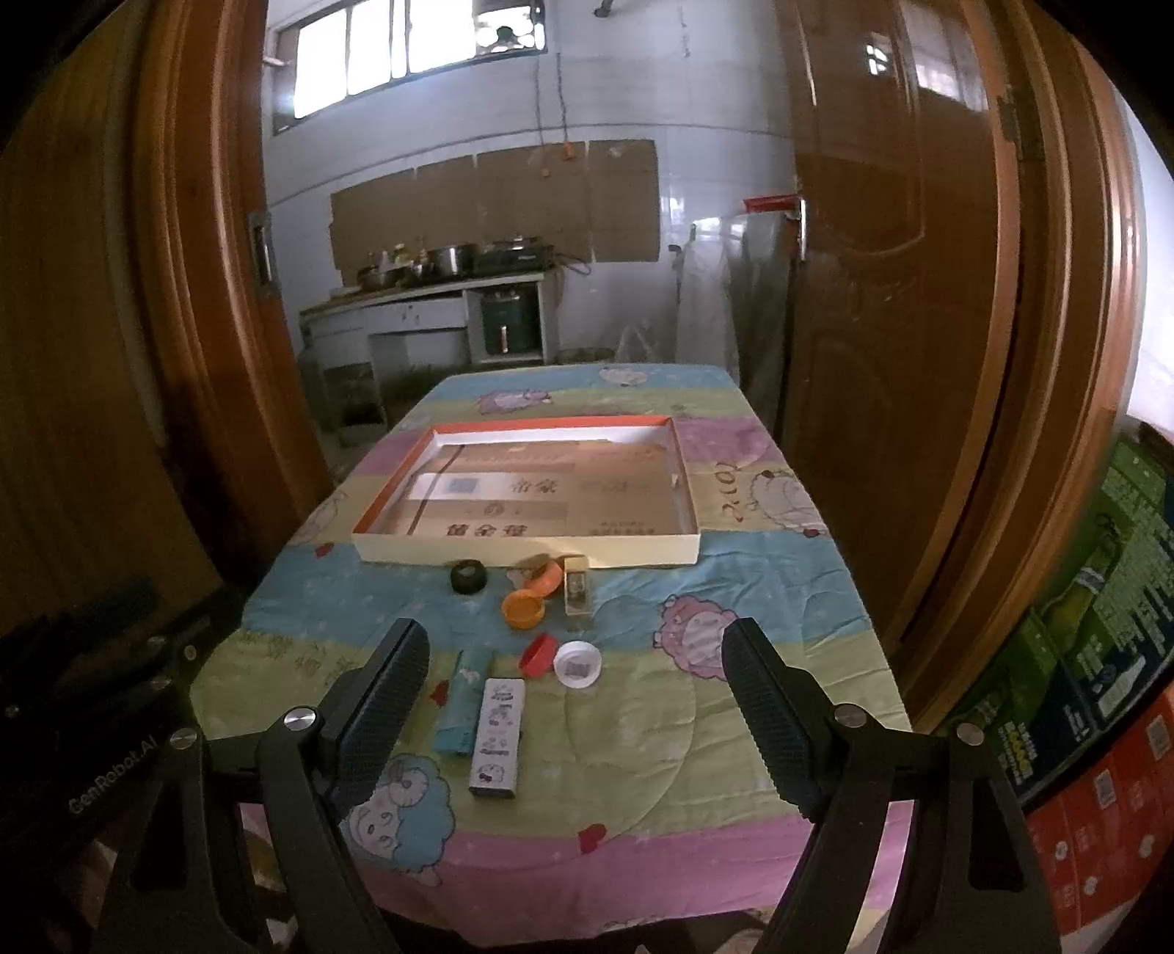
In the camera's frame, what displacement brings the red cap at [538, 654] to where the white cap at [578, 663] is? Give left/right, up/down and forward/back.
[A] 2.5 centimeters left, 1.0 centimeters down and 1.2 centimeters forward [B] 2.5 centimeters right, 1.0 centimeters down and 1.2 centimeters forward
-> [B] 2.5 centimeters right, 1.0 centimeters down and 1.2 centimeters forward
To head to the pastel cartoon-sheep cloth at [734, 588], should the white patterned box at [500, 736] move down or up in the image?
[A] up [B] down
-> [A] up
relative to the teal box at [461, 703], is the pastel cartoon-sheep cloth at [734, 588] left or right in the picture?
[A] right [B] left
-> [A] right
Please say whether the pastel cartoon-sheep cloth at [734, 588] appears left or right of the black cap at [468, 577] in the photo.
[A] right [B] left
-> [A] right
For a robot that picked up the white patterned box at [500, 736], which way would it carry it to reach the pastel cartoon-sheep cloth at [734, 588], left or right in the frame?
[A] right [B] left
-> [A] right
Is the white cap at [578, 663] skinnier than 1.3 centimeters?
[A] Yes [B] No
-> [B] No
